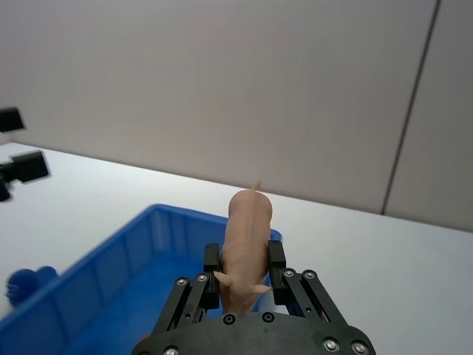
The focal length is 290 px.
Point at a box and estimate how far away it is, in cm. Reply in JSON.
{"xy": [103, 258], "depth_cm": 30.9}
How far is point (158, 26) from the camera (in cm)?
53.0
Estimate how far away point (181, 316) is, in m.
0.115
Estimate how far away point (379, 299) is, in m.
0.341
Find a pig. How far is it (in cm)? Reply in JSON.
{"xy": [247, 237], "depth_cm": 16.0}
